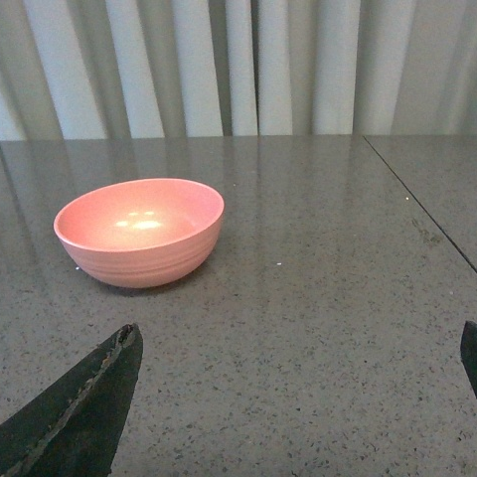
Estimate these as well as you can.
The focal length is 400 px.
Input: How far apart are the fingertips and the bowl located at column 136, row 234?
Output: approx 31.8 centimeters
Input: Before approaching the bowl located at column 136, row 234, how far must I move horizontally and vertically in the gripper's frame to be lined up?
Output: 12.8 centimeters left, 11.8 centimeters down
